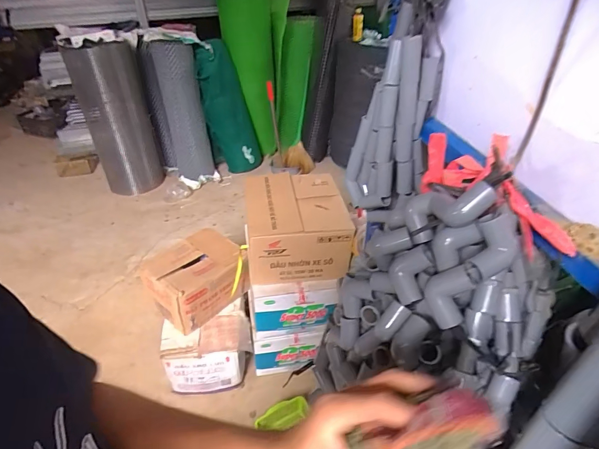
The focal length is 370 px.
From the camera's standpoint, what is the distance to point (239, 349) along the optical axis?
1.472 meters

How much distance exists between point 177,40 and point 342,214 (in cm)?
177.6

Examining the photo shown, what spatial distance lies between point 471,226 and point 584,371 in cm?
16.9

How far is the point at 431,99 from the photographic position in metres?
0.629

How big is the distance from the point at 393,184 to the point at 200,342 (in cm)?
109.6

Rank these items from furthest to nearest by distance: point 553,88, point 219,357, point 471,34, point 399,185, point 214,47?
1. point 214,47
2. point 219,357
3. point 399,185
4. point 471,34
5. point 553,88

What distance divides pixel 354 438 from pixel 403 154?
487 millimetres

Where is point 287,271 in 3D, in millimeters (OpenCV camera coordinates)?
(-43, 175, 1388)

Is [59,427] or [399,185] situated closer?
[59,427]

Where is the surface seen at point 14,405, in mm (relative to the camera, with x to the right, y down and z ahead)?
(-168, 107, 220)

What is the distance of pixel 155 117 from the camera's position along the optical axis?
269.7 cm

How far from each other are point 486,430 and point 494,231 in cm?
22.7

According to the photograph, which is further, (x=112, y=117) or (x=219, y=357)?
(x=112, y=117)

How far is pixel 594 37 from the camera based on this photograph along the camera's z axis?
405 mm

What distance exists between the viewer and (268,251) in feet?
4.334

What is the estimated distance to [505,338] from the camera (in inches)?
16.71

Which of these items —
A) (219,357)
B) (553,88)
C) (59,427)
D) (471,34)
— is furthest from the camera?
(219,357)

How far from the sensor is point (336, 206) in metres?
1.440

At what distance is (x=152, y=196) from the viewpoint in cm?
272.7

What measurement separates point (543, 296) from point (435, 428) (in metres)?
0.297

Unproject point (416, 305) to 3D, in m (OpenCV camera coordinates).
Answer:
(0.148, 0.102, 0.472)

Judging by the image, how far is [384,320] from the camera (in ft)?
1.573

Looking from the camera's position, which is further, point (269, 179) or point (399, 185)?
point (269, 179)
